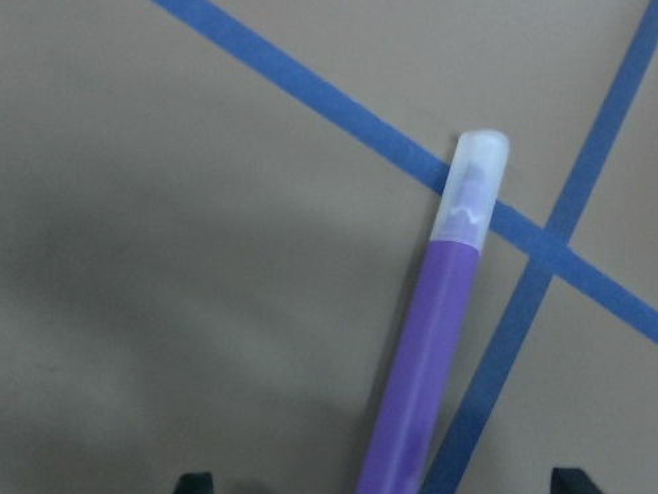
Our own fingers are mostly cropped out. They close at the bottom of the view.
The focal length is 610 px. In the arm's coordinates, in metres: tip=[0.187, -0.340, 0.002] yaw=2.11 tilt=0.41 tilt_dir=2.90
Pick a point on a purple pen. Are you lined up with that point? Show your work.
Purple pen: pixel (420, 387)
Where the gripper would land: (374, 487)
Offset right in the picture ≈ 0.014 m
Offset up in the picture ≈ 0.025 m
Picture right, in the arm's axes = (cos(yaw), sin(yaw)) = (cos(2.11), sin(2.11)) = (-0.513, 0.858)
Picture up, in the arm's axes = (-sin(yaw), cos(yaw)) = (-0.858, -0.513)
Move = offset right × picture right + offset up × picture up = 0.014 × (-0.513, 0.858) + 0.025 × (-0.858, -0.513) = (-0.029, -0.001) m
Goal = tip + move = (0.187, -0.340) + (-0.029, -0.001) = (0.158, -0.341) m
Length of the move = √((-0.029)² + (-0.001)²) = 0.029 m
Lined up (within 0.02 m)? 0.029 ≥ 0.02, so no
